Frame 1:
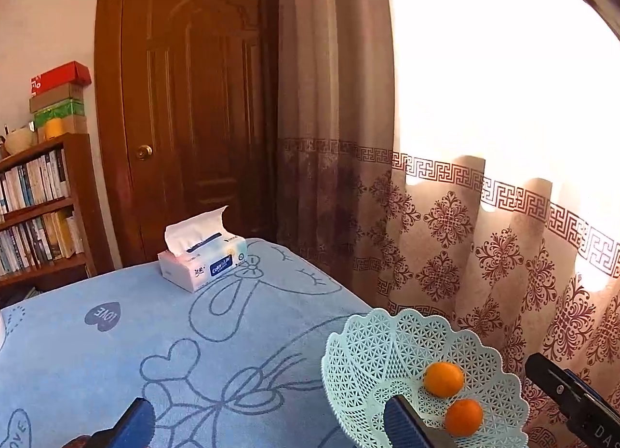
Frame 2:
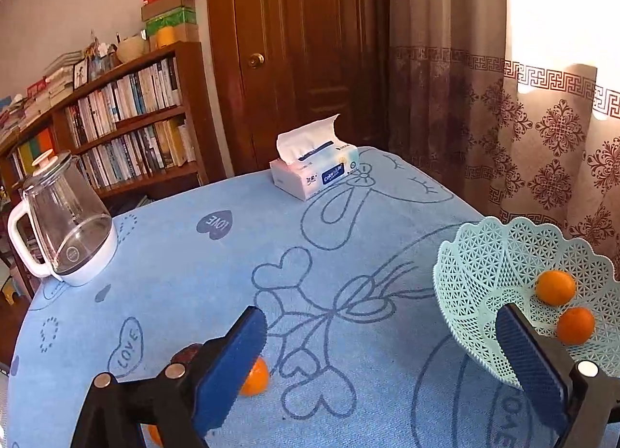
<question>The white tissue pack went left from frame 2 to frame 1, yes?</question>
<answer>yes</answer>
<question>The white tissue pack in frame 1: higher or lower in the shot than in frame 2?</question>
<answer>lower</answer>
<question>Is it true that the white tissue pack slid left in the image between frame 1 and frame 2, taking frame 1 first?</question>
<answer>no</answer>
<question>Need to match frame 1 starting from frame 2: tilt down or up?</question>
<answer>up</answer>
